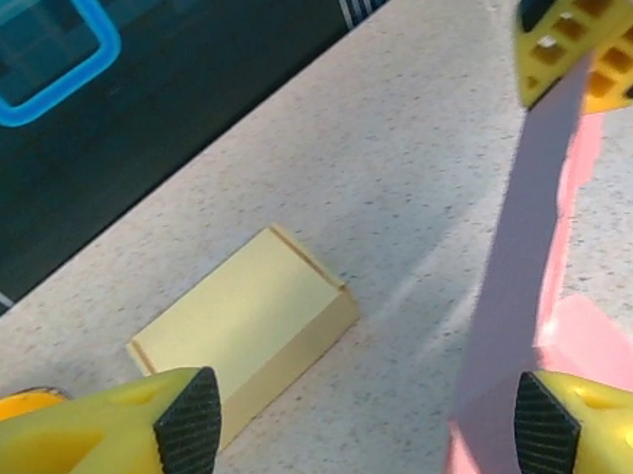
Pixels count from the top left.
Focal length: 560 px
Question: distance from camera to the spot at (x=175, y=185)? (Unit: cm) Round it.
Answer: 62 cm

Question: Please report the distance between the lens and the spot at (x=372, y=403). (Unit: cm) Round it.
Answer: 42 cm

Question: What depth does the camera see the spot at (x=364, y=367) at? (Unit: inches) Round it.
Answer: 17 in

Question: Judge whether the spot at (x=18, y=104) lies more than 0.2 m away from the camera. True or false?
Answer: true

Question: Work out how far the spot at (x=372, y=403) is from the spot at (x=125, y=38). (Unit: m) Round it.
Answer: 0.40 m

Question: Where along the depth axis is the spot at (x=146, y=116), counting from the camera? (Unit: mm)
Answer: 586 mm

